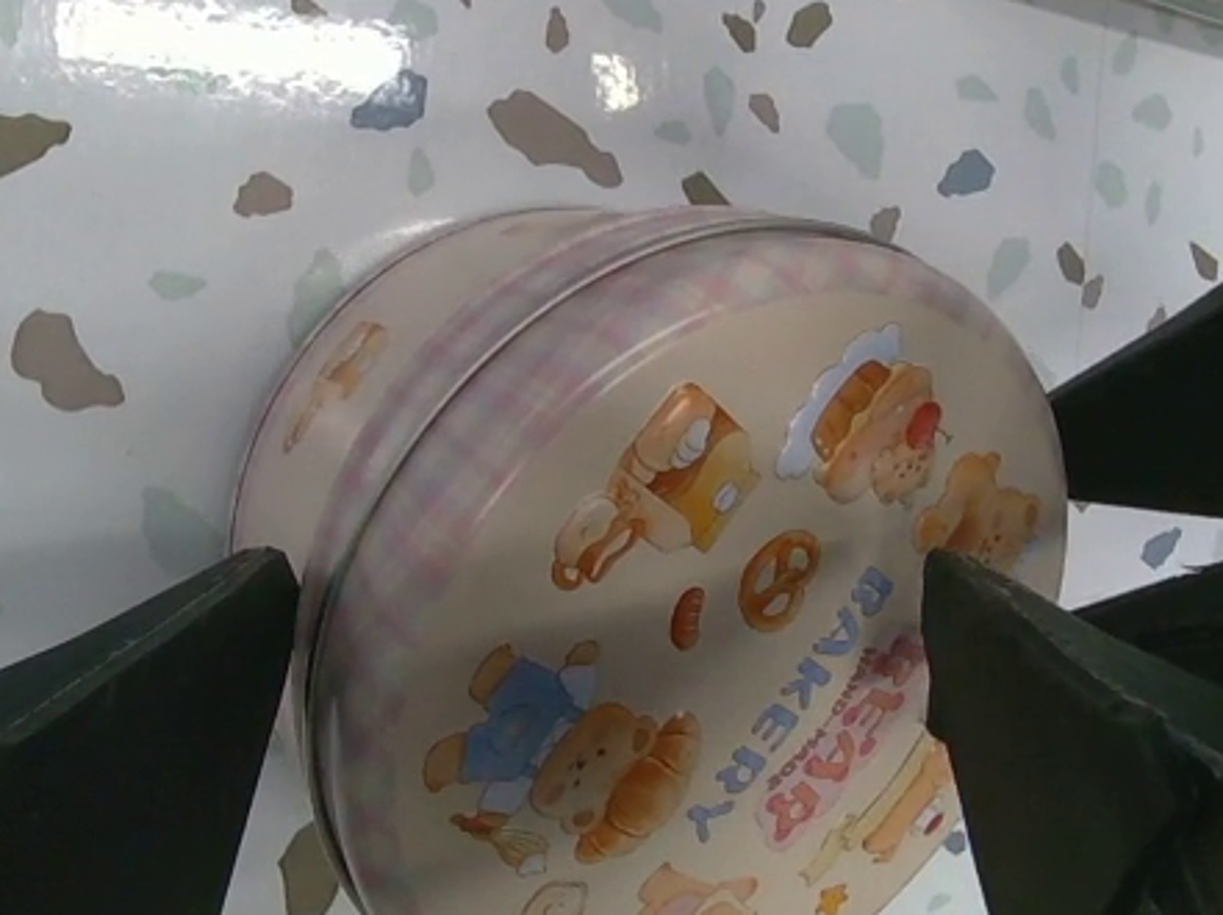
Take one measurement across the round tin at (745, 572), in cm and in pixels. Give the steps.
True span ≈ 12.9 cm
Endpoints: (291, 711), (1061, 477)
Apparent span = √((1061 − 291)² + (711 − 477)²) = 805 px
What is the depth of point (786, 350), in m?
0.147
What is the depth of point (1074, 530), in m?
0.317
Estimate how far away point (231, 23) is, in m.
0.183
